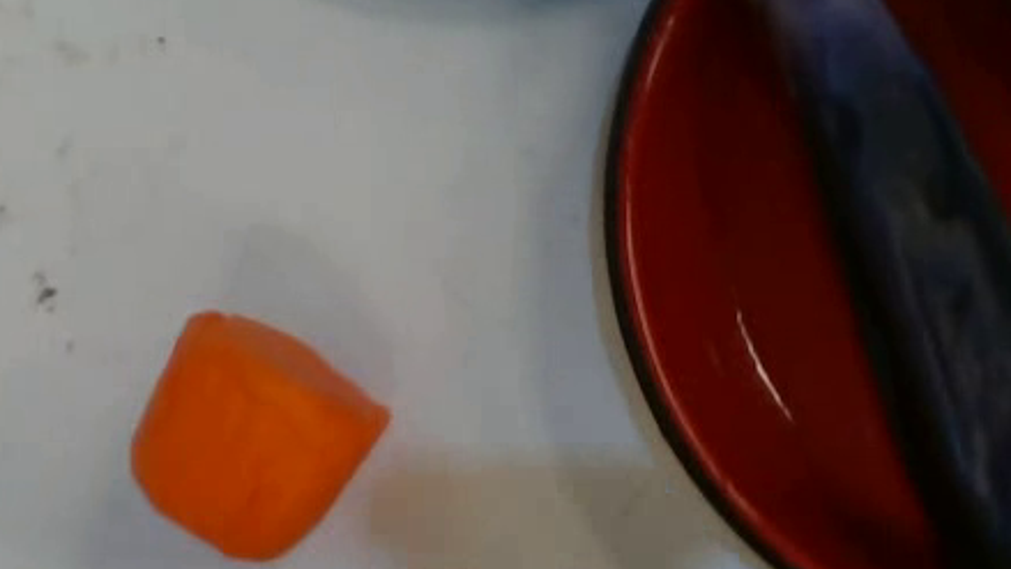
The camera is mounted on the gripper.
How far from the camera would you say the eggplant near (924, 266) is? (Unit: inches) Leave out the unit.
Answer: 13.4
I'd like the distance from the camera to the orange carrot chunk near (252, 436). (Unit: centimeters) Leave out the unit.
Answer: 35.1
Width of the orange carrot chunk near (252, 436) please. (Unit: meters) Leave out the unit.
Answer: 0.055
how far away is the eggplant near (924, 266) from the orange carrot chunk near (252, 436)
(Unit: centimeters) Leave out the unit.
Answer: 17.1
